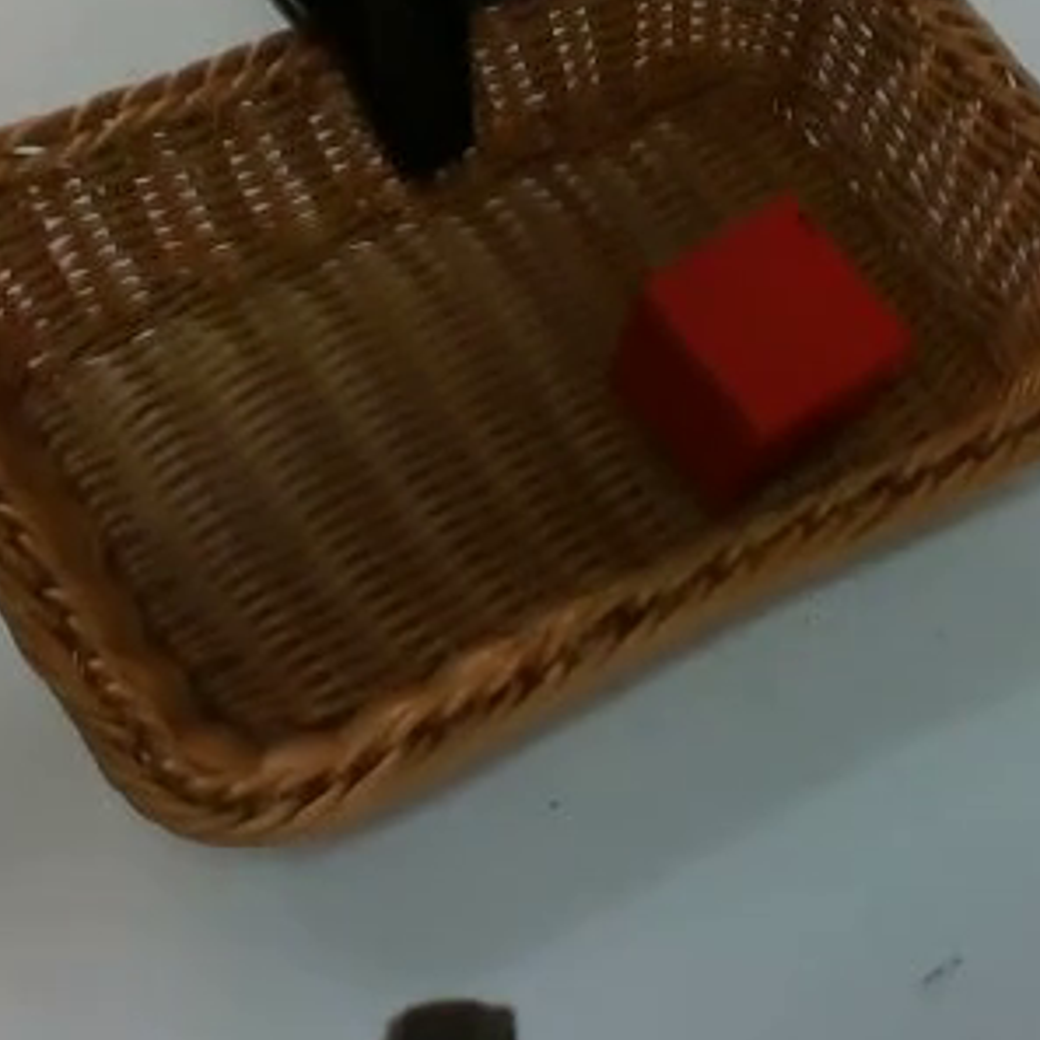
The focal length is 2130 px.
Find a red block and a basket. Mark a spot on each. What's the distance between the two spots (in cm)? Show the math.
Red block: pixel (758, 344), depth ≈ 50.8 cm
Basket: pixel (306, 495), depth ≈ 53.5 cm
Difference across the image ≈ 11.6 cm
Depth difference = 53.5 - 50.8 = 2.7 cm
Straight-line distance = √(difference across the image² + depth difference²) = √(11.6² + 2.7²) = 11.9 cm
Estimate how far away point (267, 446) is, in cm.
54.0
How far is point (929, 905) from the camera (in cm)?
51.5
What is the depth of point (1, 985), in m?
0.48
